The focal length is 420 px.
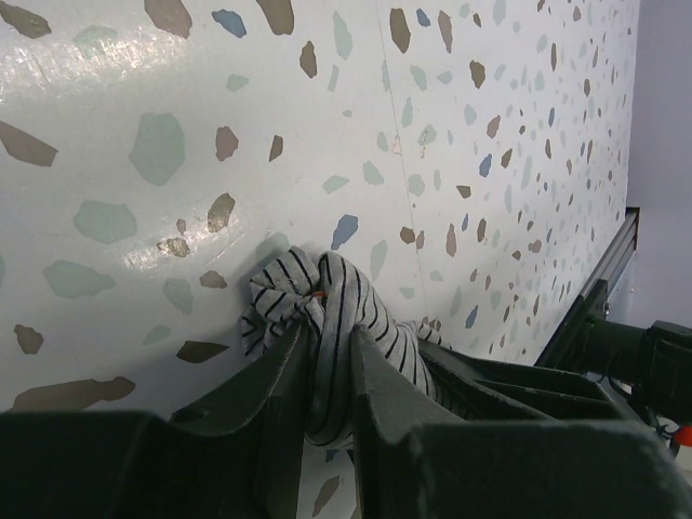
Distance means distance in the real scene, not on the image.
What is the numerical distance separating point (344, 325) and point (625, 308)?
0.729 metres

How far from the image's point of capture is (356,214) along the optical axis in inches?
7.47

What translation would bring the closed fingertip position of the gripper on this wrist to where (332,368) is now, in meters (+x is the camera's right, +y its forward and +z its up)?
(0.002, -0.014, -0.009)

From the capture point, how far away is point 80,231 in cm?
11.1

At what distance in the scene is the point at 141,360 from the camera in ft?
0.421

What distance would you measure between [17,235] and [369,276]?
136 millimetres

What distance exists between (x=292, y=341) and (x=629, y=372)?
452 millimetres

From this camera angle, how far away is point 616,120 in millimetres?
506

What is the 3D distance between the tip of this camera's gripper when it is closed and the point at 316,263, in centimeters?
3.8

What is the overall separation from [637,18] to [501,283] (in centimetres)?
42.6

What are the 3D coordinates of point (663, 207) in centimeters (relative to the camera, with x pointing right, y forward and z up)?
(46.9, 63.0, 8.4)

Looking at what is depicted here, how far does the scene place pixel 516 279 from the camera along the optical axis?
342mm

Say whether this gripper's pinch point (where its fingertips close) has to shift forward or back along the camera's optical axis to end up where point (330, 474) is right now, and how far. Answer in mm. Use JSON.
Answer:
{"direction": "forward", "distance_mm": 56}

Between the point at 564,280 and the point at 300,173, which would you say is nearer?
the point at 300,173

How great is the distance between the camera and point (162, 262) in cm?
12.9

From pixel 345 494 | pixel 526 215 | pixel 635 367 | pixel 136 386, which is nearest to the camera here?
pixel 136 386

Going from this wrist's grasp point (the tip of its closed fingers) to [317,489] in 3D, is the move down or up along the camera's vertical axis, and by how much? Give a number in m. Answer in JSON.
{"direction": "down", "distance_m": 0.083}

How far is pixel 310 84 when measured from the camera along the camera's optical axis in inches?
6.30

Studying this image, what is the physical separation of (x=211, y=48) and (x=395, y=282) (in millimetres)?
135

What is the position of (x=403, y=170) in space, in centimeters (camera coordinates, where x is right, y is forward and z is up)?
(2.5, 21.0, 4.6)

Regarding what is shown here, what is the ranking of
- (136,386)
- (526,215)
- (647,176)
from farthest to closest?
(647,176) > (526,215) > (136,386)

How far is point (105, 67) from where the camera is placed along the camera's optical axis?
0.360 feet

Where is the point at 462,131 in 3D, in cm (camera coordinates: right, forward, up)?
(6.4, 24.5, 7.7)

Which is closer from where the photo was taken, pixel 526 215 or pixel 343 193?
pixel 343 193

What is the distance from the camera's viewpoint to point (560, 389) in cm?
17.5

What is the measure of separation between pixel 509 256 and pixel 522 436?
0.313m
